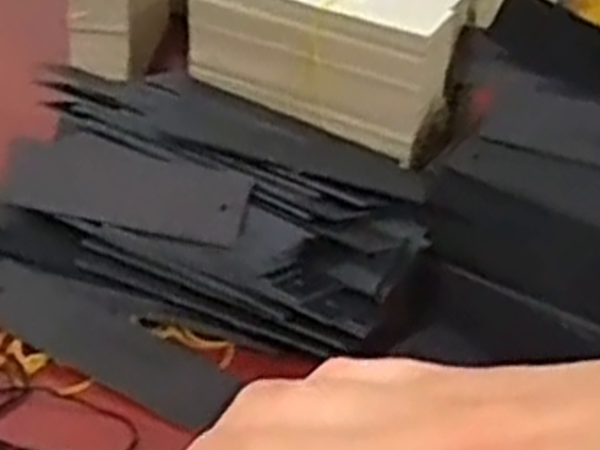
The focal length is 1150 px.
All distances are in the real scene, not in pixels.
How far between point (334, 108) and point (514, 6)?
10.2 centimetres

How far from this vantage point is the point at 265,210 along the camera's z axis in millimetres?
485

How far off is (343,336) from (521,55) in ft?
0.64

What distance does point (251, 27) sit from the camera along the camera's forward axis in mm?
580

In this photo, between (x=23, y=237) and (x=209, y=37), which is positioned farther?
(x=209, y=37)

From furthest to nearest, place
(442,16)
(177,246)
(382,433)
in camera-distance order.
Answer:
(442,16) > (177,246) > (382,433)

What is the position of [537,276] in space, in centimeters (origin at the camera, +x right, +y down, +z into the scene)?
(10.5, 2.3, 51.5)

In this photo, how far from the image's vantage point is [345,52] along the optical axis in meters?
0.56

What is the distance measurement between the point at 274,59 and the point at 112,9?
107 millimetres

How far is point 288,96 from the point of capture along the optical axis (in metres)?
0.59

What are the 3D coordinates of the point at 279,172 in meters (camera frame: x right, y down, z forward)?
(-0.009, -0.023, 0.499)

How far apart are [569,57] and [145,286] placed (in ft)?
0.78

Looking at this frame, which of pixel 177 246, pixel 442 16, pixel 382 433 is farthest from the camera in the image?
pixel 442 16

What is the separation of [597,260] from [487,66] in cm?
13.1

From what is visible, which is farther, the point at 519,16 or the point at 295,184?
the point at 519,16

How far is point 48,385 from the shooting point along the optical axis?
0.47 meters

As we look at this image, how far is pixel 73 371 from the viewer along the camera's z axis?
48.5cm

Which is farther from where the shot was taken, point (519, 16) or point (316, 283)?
point (519, 16)

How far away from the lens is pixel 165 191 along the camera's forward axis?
0.50 m

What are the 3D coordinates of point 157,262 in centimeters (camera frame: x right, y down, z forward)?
(-6.1, 1.6, 49.5)

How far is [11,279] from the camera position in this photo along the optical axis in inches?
20.05

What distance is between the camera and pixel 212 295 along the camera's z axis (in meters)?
0.49
